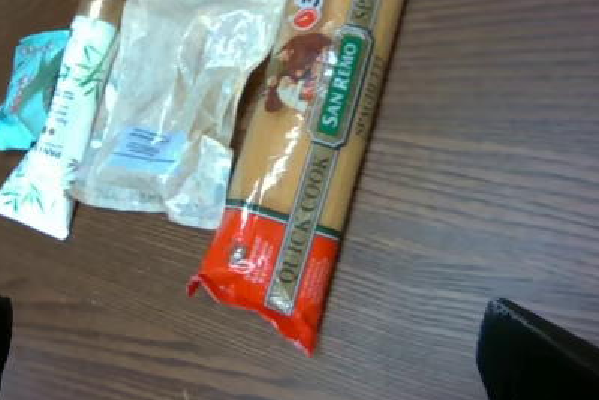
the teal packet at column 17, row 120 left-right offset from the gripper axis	20.3 cm to the left
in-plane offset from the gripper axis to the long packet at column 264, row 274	1.2 cm to the right, 11.7 cm down
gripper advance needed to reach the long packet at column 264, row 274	15.7 cm
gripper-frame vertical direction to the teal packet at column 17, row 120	down
